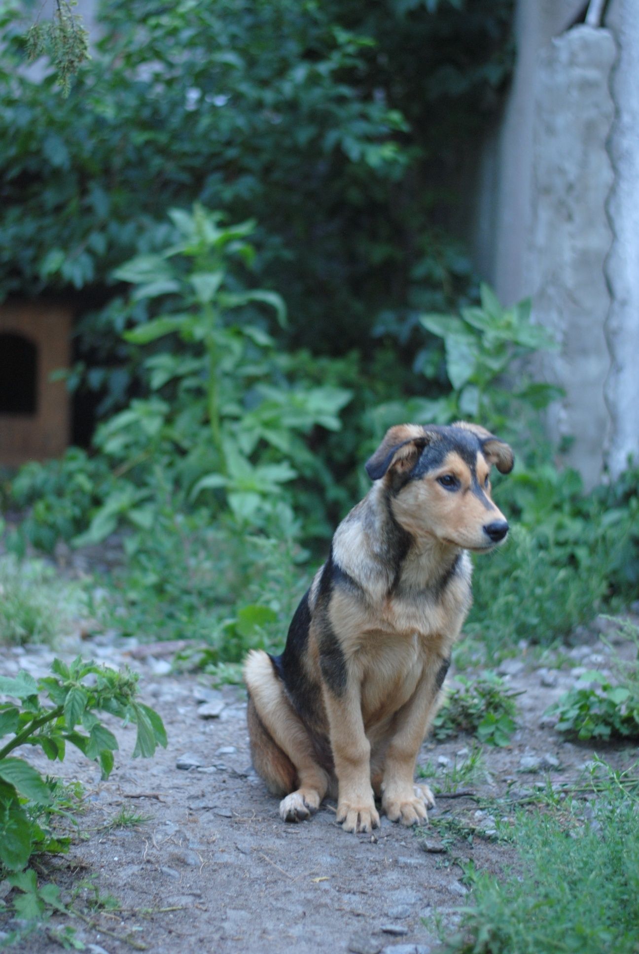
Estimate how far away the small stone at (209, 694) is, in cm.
445.7
